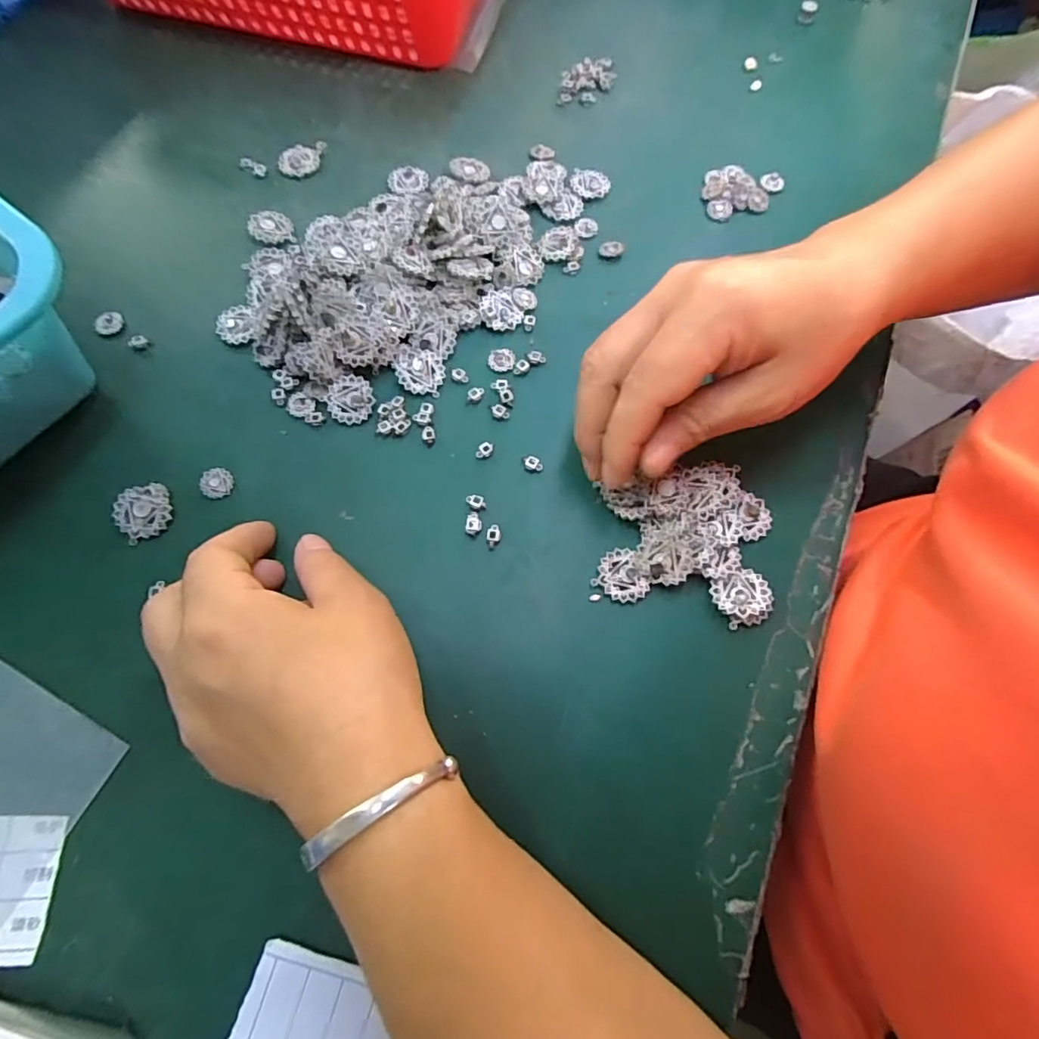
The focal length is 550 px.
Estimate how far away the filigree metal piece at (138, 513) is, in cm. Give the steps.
Edge pixels: (111, 513), (173, 513)
True size ≈ 2.8 cm
Size in the image = 173 - 111 = 62 px
Distance = focal length · true size / size in the image = 550 · 2.8 / 62 = 24.8 cm
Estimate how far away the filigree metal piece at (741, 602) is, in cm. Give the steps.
Edge pixels: (716, 607), (771, 589)
True size ≈ 2.5 cm
Size in the image = √((771 - 716)² + (607 - 589)²) = 58 px
Distance = focal length · true size / size in the image = 550 · 2.5 / 58 = 23.7 cm
